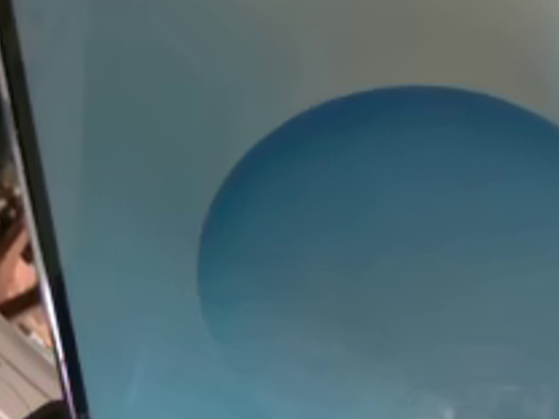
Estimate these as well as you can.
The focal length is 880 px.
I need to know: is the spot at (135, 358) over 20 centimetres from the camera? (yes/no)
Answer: No.
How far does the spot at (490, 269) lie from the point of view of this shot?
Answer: Approximately 8.0 centimetres.
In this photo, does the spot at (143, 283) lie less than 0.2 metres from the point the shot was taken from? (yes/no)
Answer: Yes.
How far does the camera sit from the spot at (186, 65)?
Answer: Approximately 7.5 centimetres.
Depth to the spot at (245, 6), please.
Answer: Approximately 7.2 centimetres.
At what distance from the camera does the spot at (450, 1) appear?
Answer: Approximately 6.9 centimetres.
